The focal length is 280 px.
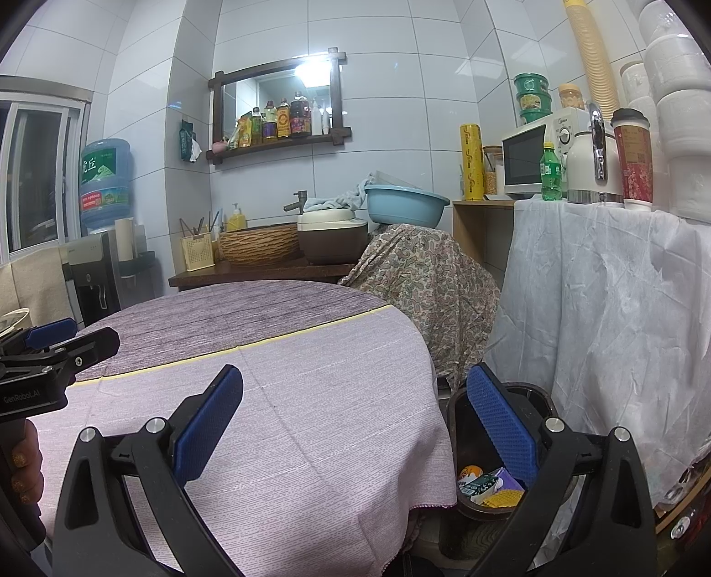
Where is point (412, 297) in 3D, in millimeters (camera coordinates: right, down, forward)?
(199, 33, 972)

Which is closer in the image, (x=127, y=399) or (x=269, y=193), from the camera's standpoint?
(x=127, y=399)

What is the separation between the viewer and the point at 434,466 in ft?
0.78

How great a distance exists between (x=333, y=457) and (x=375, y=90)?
1530 mm

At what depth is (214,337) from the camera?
445 mm

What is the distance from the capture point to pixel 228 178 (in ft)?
4.37

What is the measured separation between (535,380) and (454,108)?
134.0 cm

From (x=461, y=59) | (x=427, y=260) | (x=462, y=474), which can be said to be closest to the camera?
(x=462, y=474)

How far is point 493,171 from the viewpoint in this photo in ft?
3.51

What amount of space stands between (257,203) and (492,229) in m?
1.22

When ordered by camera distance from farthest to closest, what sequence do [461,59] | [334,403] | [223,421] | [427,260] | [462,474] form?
[461,59], [427,260], [462,474], [334,403], [223,421]

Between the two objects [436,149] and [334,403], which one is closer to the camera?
[334,403]

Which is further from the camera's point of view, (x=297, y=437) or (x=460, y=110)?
(x=460, y=110)

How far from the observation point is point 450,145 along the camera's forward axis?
1.26 metres

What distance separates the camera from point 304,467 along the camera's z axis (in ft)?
0.65

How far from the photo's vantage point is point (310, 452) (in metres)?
0.21

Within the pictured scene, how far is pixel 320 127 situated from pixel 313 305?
1.03 meters

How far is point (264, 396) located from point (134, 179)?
1292 millimetres

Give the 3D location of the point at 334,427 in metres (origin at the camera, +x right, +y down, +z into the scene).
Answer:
(-0.020, 0.134, 0.245)

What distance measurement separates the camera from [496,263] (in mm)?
1259

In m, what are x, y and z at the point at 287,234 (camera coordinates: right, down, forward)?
(-0.261, -0.205, 1.039)

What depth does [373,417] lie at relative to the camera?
257 millimetres

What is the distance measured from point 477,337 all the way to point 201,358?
0.96 metres
